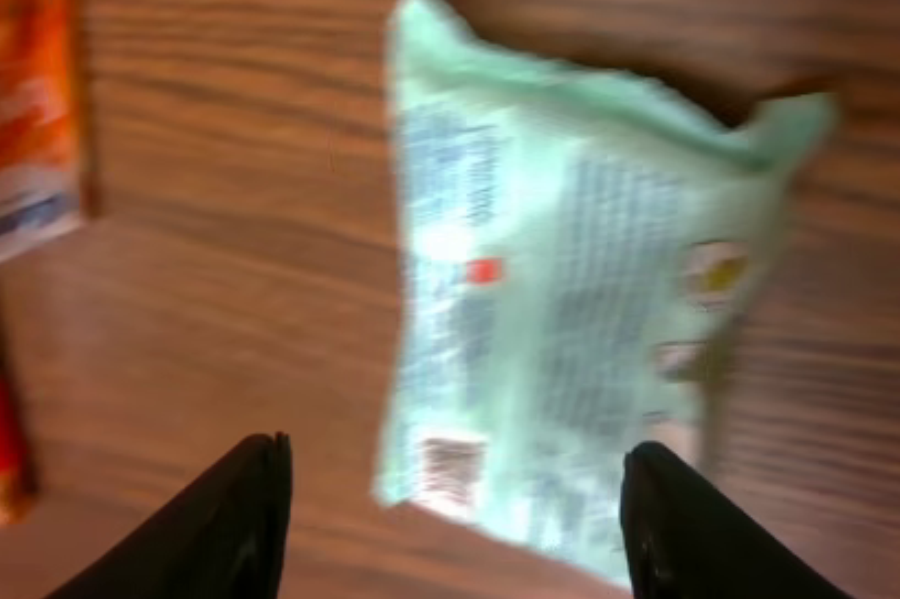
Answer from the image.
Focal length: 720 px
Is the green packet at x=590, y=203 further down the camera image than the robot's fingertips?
no
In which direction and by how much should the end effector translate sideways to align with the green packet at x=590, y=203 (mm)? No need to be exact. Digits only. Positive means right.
+24
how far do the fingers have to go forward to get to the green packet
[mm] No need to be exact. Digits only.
50
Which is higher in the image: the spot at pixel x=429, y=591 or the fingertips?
the fingertips
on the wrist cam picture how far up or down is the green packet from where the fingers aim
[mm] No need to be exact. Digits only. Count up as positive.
+17
